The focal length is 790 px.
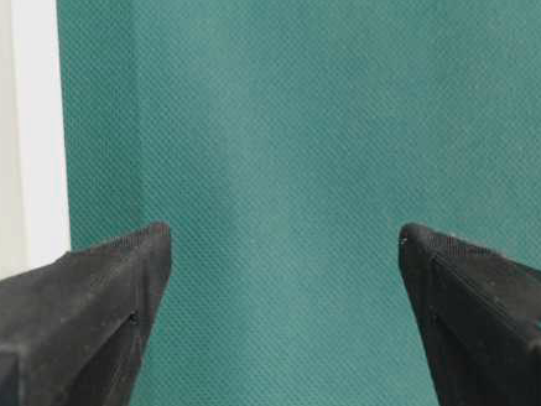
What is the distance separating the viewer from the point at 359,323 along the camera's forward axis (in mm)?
220

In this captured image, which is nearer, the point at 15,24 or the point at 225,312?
the point at 15,24

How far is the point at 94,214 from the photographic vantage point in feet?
0.725

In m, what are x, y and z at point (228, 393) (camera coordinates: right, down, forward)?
(-0.012, 0.053, 0.219)

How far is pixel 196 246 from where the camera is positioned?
22.1cm

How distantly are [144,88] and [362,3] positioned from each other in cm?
6.6

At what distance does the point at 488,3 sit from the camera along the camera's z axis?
222 mm

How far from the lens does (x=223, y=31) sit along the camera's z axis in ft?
0.730

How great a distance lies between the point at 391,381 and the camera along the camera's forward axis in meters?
0.219

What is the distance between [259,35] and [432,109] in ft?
0.174

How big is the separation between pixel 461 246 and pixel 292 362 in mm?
89

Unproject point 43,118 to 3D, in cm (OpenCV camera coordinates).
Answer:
(-5.2, -2.0, 18.1)

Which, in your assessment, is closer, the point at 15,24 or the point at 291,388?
the point at 15,24

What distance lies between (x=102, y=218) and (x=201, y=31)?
0.196 ft

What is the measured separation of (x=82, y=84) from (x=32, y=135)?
0.148ft

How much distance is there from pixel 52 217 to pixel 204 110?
0.060m

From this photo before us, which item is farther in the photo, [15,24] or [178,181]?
[178,181]

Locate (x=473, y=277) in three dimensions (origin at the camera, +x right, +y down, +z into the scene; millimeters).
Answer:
(32, 12, 124)

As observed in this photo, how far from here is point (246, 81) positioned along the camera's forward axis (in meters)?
0.222

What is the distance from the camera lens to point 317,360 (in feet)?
0.720

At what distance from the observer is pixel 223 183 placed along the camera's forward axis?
221 mm
